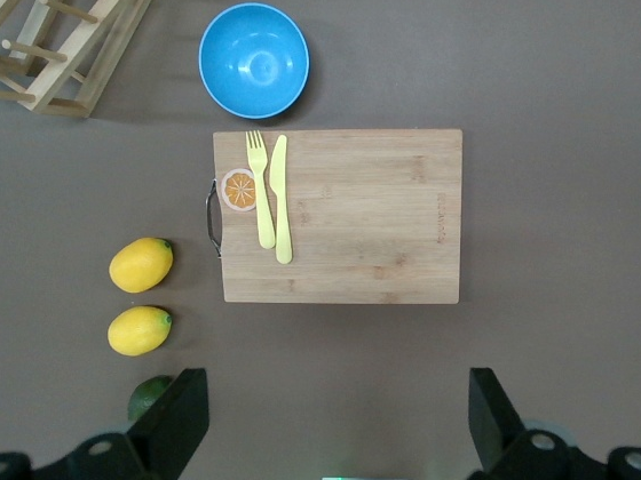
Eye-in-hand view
How wide is the orange at <238, 183>, so I know how far to open the claw? In inches, please.
Answer:
roughly 1.7 in
